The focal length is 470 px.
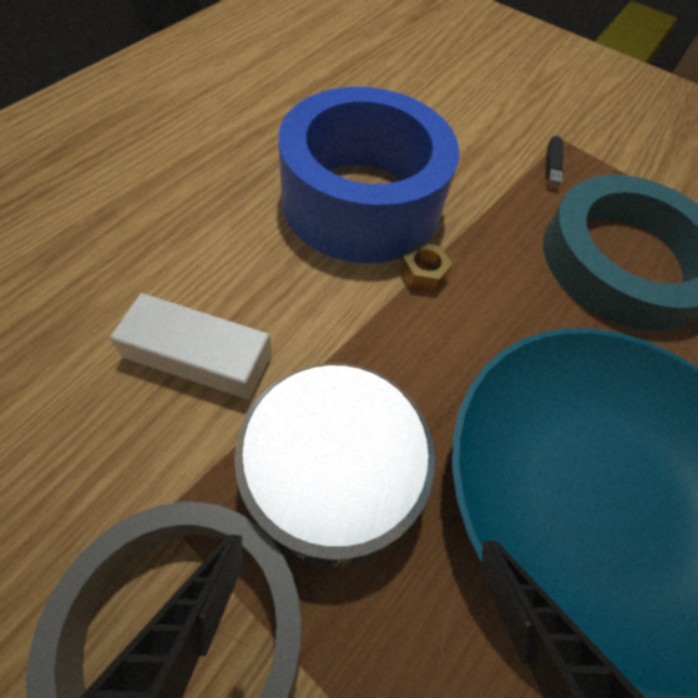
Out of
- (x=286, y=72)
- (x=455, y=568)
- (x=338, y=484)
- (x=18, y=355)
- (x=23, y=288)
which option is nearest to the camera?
(x=338, y=484)

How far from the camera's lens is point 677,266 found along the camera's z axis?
316 millimetres

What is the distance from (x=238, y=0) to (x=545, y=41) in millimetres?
293

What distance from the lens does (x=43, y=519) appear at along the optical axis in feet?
0.68

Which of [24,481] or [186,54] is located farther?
[186,54]

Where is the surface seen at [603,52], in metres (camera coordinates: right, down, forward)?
(0.242, -0.281, 0.450)

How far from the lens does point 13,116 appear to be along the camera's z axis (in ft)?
1.11

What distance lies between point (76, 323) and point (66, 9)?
246.9 centimetres

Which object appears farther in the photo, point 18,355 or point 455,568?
point 18,355

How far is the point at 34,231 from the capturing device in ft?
0.95

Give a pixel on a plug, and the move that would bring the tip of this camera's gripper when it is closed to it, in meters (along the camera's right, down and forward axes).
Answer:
[555, 162], offset (0.146, -0.192, 0.212)

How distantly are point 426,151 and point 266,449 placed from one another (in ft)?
0.69

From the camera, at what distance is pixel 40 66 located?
1782mm

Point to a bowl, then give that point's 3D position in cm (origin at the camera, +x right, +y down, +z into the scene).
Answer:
(593, 490), at (11.9, 6.9, 23.0)

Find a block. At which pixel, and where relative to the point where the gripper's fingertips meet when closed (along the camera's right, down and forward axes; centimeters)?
(193, 345), offset (-8.0, -5.8, 10.2)

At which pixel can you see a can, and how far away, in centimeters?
(334, 464), 19.5 centimeters

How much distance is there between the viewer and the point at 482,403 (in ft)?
0.75

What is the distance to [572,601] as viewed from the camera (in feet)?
0.66

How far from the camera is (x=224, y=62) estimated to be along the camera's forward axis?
39.3 cm

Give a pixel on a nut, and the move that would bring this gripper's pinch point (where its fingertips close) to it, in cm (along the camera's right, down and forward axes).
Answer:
(429,259), offset (4.6, -11.2, 16.3)

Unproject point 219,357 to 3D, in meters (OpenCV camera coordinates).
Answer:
(-0.063, 0.004, 0.231)

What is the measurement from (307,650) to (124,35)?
7.890 ft
